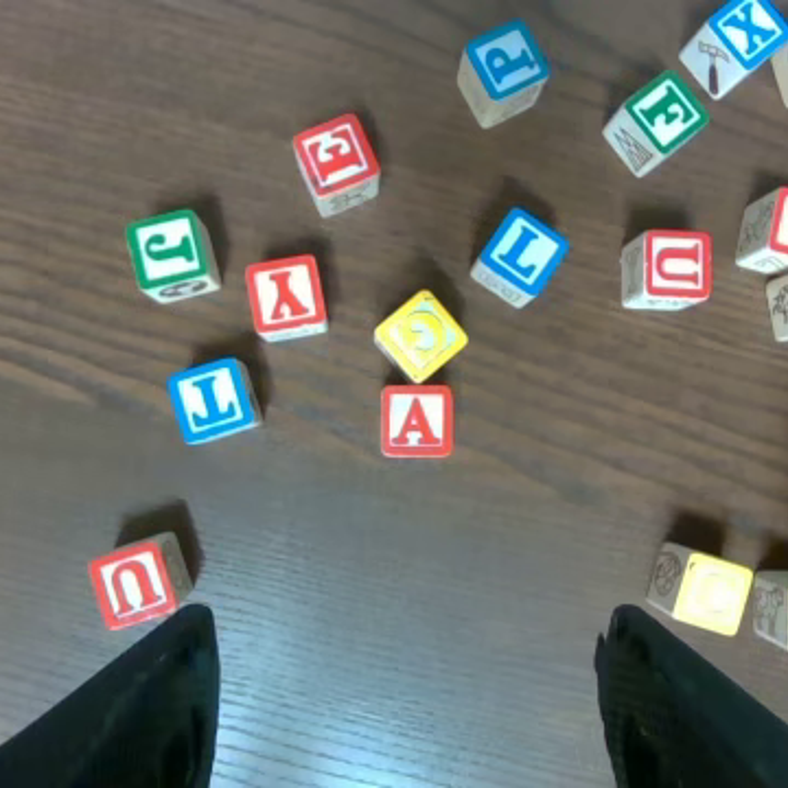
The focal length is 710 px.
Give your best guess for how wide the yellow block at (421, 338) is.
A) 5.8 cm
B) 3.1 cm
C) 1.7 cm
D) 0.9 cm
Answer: B
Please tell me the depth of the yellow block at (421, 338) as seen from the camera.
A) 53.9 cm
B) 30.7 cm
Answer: B
